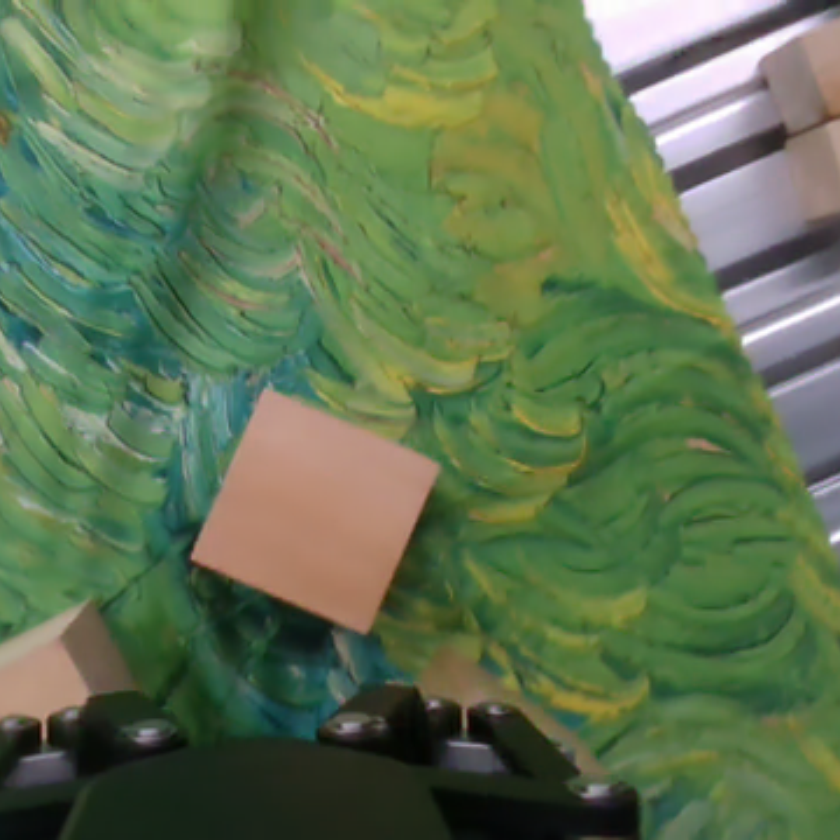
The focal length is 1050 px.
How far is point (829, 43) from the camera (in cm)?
35.1
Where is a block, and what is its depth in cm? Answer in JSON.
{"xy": [313, 516], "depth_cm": 32.5}
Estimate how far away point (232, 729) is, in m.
0.382
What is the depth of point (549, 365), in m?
0.383
